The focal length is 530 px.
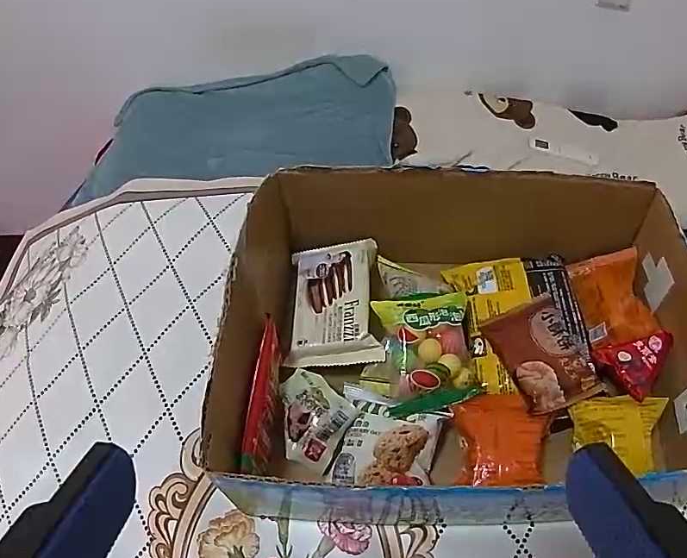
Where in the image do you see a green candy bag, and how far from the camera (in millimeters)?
(421, 342), 408 millimeters

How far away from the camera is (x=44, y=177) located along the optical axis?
1558mm

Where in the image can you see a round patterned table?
[58,342]

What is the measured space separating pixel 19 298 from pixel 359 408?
42.9 centimetres

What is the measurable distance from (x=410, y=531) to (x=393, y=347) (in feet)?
0.472

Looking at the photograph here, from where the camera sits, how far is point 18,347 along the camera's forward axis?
1.562ft

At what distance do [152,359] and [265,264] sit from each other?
0.135 meters

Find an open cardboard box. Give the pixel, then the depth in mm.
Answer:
[456,201], 444 mm

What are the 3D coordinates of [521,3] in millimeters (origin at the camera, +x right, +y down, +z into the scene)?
(430, -671, 1116)

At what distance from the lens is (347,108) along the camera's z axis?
123.0 cm

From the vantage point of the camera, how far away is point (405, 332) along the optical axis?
0.413 meters

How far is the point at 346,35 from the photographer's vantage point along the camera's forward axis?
1.214 meters

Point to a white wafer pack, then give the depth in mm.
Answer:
(331, 300), 448 mm

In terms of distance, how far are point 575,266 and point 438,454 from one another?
8.61 inches

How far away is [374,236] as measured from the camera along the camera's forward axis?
0.478m

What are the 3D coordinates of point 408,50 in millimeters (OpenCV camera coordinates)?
(161, -573, 1237)

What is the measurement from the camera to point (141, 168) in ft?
3.872

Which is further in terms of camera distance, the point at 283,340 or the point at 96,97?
the point at 96,97

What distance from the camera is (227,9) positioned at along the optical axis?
3.812 feet

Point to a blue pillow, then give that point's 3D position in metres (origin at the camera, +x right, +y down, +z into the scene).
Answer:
(257, 120), at (-0.208, -0.382, 1.227)

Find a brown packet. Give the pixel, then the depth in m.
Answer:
(542, 352), 0.396 m

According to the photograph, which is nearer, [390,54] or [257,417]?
[257,417]

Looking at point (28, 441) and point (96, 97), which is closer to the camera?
point (28, 441)
